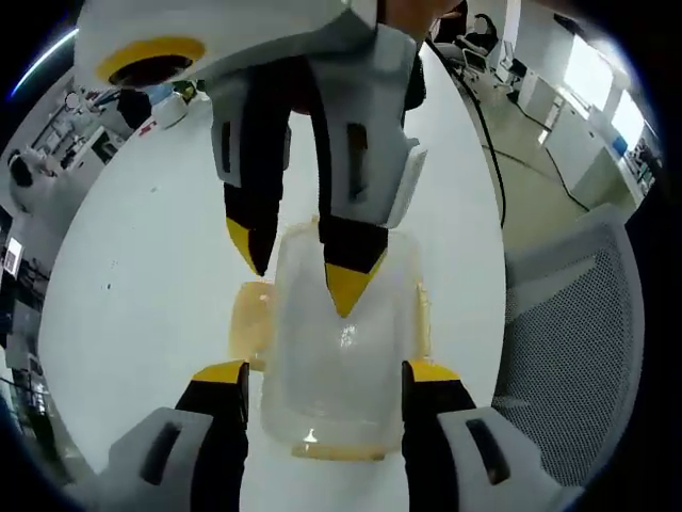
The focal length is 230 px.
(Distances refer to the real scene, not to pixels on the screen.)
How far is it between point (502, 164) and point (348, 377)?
6.491ft

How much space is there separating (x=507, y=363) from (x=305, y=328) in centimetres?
24.7

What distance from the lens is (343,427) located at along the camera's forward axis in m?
0.169

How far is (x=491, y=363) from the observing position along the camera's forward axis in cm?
17.9

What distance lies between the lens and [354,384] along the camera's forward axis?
18.7 centimetres

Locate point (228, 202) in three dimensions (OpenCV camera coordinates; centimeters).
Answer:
(-5.9, -3.1, 11.3)

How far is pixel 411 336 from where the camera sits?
0.664 feet

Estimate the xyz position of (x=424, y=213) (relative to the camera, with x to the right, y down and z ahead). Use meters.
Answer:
(0.110, -0.055, 0.261)

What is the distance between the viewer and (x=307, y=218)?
0.877ft

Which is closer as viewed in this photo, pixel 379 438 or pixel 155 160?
pixel 379 438

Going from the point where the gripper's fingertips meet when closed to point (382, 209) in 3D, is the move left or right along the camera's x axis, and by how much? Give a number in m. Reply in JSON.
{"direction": "right", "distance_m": 0.018}

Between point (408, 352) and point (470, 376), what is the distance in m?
0.077

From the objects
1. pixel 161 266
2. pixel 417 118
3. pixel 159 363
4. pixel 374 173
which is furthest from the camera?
pixel 417 118

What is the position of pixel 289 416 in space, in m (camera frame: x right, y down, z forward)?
(-0.044, 0.152, 0.176)

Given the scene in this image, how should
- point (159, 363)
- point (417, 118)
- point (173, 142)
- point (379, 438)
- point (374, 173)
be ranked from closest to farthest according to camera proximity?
point (374, 173) < point (379, 438) < point (159, 363) < point (417, 118) < point (173, 142)

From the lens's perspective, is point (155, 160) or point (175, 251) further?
point (155, 160)

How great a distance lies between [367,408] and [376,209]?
0.187m

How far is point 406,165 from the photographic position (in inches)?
2.44

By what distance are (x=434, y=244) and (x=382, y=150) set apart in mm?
207

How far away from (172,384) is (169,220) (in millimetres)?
249

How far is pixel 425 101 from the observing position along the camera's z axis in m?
0.389

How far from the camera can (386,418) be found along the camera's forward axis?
169mm

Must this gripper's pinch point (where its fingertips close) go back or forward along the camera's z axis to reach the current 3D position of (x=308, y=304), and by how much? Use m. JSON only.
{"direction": "forward", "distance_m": 0.099}

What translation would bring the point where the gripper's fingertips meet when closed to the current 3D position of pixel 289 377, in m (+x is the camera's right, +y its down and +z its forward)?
(-0.042, 0.064, 0.069)

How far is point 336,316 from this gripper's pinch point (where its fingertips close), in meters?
0.092

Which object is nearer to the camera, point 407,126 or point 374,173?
point 374,173

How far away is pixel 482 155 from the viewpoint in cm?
30.8
